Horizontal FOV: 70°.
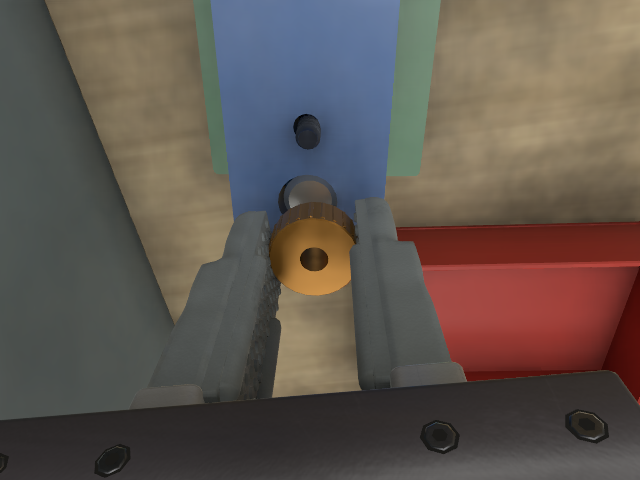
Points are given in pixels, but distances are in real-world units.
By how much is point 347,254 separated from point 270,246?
23 mm

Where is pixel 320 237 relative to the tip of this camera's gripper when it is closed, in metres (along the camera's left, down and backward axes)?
(-0.001, -0.001, 0.016)

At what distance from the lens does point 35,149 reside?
0.231 meters

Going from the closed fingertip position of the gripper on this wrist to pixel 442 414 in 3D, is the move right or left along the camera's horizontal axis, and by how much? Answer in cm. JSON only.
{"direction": "right", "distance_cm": 1.7}

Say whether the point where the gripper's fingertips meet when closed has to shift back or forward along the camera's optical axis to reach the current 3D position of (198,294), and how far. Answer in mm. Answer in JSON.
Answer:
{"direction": "back", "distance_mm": 43}

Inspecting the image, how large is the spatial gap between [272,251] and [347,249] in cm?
2.3

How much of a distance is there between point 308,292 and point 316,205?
0.028 m

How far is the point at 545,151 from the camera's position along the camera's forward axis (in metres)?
0.291

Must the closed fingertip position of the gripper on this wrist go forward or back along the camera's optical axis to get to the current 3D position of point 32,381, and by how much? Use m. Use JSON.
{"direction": "forward", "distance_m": 0.057}

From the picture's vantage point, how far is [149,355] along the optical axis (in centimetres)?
32.3

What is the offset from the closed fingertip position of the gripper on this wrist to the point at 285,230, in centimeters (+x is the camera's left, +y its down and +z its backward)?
(0.9, -0.3, 1.7)

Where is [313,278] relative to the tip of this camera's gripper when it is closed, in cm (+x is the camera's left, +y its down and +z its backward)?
(0.1, 1.2, 0.9)

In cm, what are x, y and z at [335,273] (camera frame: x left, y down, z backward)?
(-0.5, 1.0, -14.3)

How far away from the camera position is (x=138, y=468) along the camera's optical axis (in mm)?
60

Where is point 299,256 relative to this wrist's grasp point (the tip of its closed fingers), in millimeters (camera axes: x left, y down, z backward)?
(5, 4, 13)

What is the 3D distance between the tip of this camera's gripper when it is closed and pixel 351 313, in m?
0.215

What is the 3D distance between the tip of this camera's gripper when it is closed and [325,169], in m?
0.027

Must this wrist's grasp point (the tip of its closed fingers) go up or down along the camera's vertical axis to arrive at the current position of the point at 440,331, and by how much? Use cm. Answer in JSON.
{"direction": "down", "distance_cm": 1.7}

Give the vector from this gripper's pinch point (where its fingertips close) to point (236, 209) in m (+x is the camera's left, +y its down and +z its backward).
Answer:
(0.030, -0.012, -0.018)

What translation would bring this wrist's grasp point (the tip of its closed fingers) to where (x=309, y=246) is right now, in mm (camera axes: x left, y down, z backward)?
(2, 1, 15)
